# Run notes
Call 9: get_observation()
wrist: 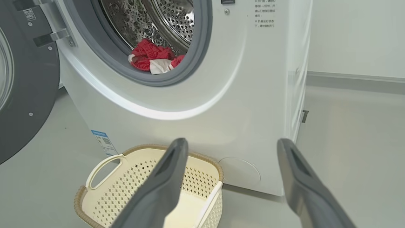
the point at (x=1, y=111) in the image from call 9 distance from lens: 48 cm
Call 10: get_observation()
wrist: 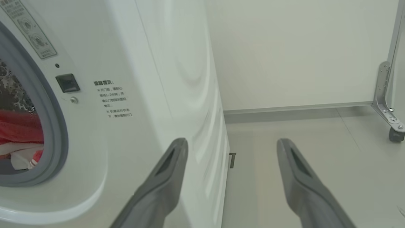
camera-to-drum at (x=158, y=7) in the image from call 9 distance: 82 cm
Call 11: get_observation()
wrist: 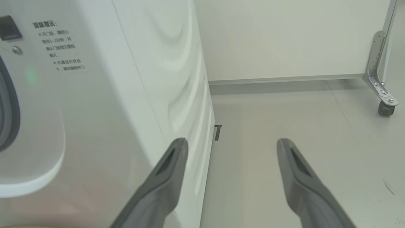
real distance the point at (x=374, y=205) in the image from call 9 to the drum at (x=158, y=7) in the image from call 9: 88 cm
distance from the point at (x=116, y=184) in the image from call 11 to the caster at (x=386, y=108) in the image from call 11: 84 cm
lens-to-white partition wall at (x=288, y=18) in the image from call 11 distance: 78 cm
